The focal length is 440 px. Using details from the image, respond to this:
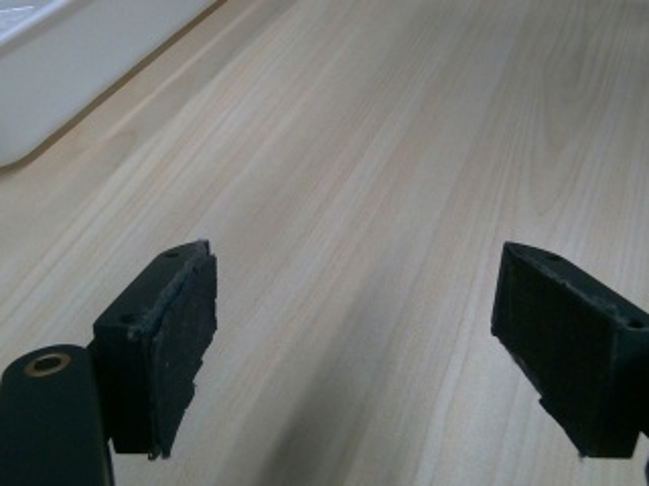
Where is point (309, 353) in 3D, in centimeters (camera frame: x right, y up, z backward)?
(-0.5, -3.7, -14.8)

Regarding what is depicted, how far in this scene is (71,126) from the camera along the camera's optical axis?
182 millimetres

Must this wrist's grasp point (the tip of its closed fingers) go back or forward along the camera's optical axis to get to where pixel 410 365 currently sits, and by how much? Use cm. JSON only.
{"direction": "forward", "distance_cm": 3.7}

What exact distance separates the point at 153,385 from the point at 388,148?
0.156 m

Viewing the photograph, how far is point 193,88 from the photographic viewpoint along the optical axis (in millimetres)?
202

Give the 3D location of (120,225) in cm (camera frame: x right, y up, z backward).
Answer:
(-7.6, 0.6, -16.2)

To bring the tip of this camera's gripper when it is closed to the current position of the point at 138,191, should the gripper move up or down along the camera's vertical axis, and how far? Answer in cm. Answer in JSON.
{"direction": "up", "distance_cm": 2.8}

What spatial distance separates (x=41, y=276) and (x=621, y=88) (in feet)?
0.962

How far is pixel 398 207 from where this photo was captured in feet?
0.600

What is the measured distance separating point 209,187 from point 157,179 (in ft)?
0.069

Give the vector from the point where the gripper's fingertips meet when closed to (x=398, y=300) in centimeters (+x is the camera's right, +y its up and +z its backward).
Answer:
(1.9, -1.4, -4.8)

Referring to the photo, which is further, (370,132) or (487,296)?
(370,132)

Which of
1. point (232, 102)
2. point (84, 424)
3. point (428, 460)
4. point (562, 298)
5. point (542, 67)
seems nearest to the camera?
point (84, 424)

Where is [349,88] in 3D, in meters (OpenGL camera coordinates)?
(0.012, 0.075, -0.214)

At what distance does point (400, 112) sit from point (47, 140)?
0.155 m

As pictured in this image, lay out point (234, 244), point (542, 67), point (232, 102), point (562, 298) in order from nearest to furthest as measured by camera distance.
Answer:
point (562, 298) < point (234, 244) < point (232, 102) < point (542, 67)

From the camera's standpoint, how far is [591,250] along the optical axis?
18.5 centimetres

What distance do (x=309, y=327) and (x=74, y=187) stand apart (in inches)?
4.16

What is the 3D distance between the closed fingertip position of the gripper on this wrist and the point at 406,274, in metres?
0.059

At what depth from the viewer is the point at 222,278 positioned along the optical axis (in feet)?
0.516

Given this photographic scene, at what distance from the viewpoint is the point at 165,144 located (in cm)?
18.3

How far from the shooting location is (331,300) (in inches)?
6.24

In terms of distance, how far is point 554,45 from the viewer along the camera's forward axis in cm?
25.5

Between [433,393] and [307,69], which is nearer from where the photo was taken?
[433,393]

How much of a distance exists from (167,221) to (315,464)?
0.100 meters

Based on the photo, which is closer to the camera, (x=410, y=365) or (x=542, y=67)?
(x=410, y=365)

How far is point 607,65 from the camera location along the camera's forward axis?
252mm
